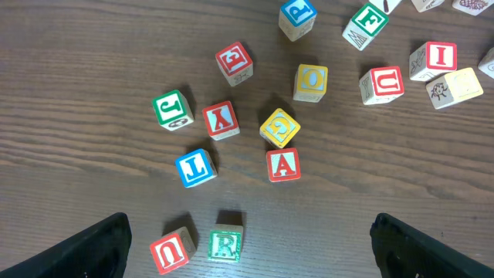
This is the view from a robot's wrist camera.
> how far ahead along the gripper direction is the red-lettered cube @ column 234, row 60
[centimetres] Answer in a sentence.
That'd be 19.8 centimeters.
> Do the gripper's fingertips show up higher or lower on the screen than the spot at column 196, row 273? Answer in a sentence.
The gripper's fingertips are higher in the camera image.
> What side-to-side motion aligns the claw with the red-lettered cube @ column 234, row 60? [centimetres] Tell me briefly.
Best guess: 1.5 centimeters to the left.
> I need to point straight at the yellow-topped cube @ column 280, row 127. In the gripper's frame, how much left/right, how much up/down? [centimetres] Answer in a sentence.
You'd move 3.2 centimeters to the right and 2.7 centimeters down.
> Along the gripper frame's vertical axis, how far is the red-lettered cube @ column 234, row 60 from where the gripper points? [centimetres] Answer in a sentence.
The red-lettered cube @ column 234, row 60 is 3.1 centimeters up.
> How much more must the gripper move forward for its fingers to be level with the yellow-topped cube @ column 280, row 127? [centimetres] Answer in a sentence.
The yellow-topped cube @ column 280, row 127 is 15.7 centimeters ahead.
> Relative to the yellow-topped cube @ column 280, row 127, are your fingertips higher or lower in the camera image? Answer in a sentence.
The fingertips are lower in the camera image.
